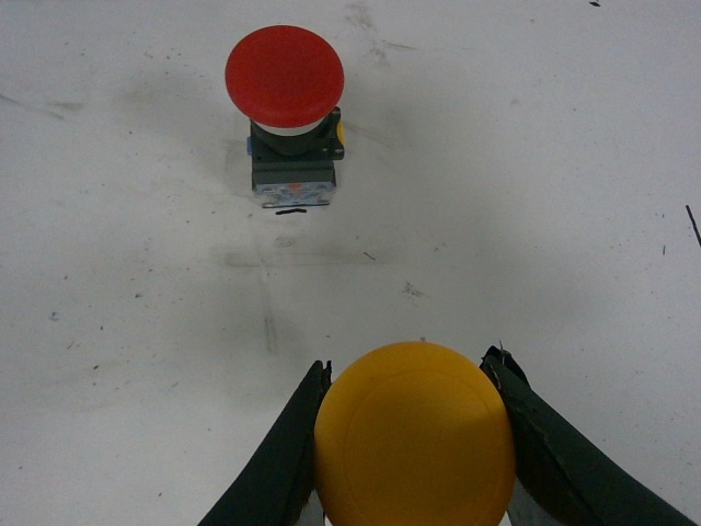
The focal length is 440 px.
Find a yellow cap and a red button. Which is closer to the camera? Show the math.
Yellow cap: pixel (414, 443), depth ≈ 7.5 cm
Red button: pixel (283, 70), depth ≈ 14.4 cm
Depths: 7.5 < 14.4
Closer to the camera: yellow cap
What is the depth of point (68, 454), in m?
0.172
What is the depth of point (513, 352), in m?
0.198
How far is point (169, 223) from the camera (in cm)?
20.1
